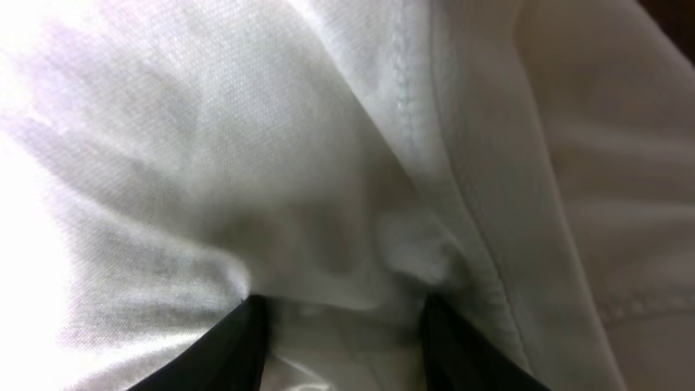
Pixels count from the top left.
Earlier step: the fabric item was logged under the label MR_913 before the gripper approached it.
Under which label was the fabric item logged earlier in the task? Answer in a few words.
MR_913
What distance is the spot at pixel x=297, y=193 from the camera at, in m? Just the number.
0.087
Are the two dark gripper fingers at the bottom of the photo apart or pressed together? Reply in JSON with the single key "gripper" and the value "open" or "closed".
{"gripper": "open"}
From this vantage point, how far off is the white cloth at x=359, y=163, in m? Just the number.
0.088
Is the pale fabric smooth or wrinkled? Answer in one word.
Wrinkled
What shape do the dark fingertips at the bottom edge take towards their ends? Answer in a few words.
Tapering to narrow tips
